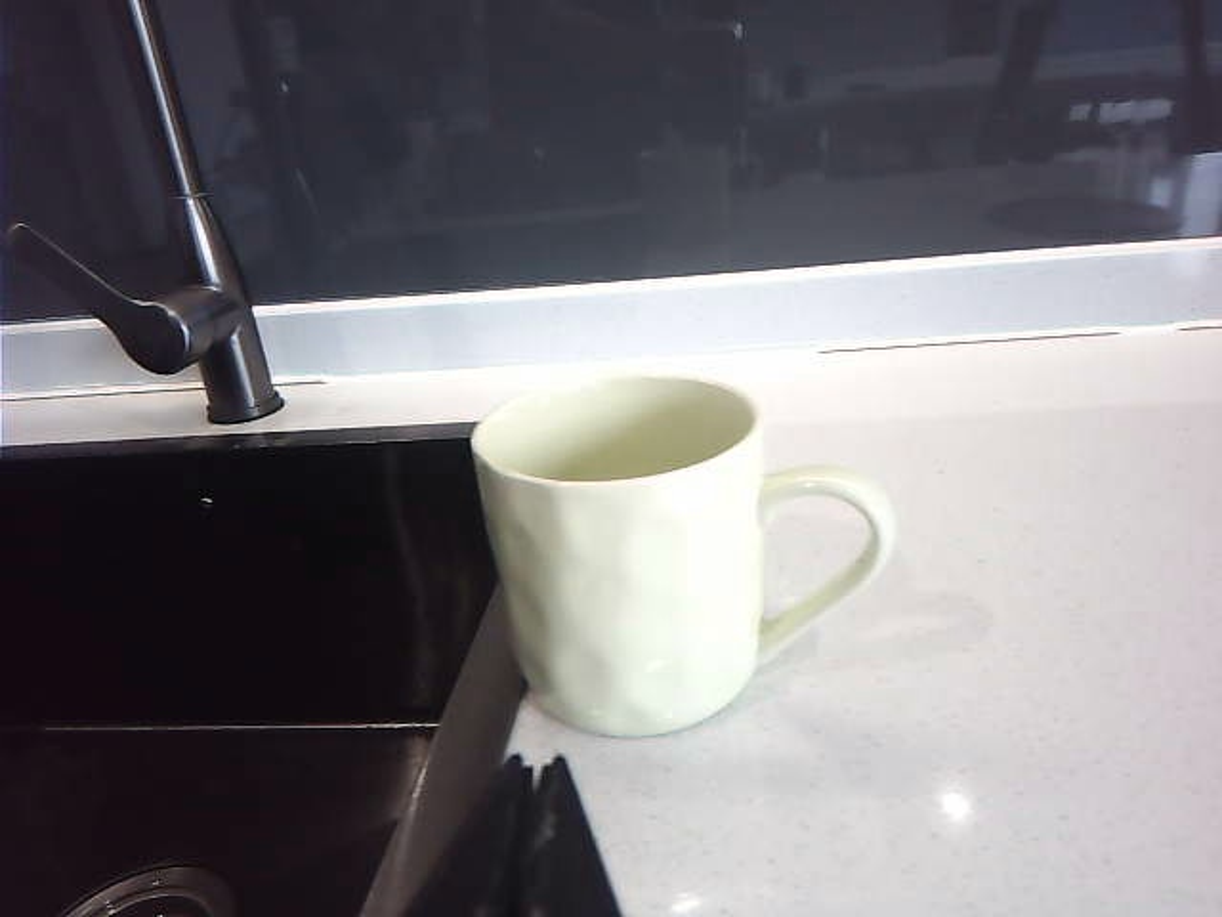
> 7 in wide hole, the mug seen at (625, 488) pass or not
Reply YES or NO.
YES
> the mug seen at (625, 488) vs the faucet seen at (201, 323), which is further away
The faucet is farther.
